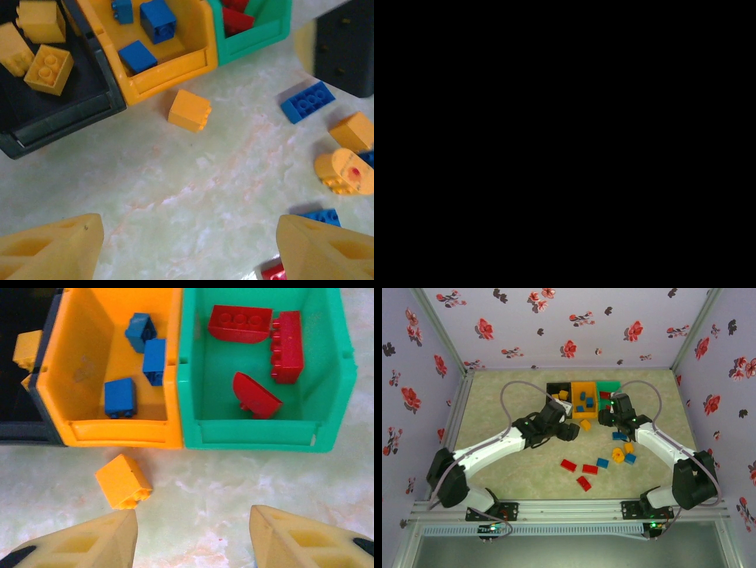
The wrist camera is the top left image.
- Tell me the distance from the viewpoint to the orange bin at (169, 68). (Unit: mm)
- Around 253 mm
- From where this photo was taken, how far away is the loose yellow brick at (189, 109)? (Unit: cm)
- Around 25.6 cm
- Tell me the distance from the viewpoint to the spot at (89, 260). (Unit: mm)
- Around 84 mm
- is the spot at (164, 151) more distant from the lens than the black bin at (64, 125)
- Yes
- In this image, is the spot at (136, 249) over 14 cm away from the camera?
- Yes
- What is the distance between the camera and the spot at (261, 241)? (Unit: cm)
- Around 25.7 cm
